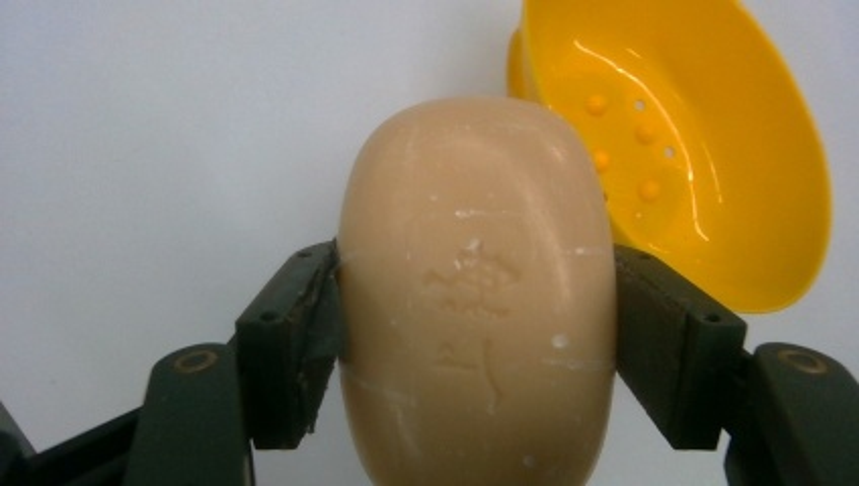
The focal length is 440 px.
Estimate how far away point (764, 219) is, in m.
0.142
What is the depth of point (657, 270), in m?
0.081
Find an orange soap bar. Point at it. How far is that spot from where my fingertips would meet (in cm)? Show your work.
Where the fingertips would meet: pixel (463, 268), depth ≈ 11.2 cm
Orange soap bar: pixel (475, 276), depth ≈ 7.3 cm
Forward = object depth − fingertip depth = 7.3 − 11.2 = -3.9 cm
Right of the fingertips ≈ -0.1 cm
Down from the fingertips ≈ -0.1 cm
Total distance = √(forward² + right² + down²) = √((-3.9)² + (-0.1)² + (-0.1)²) = 3.9 cm
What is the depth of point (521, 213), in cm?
7.4
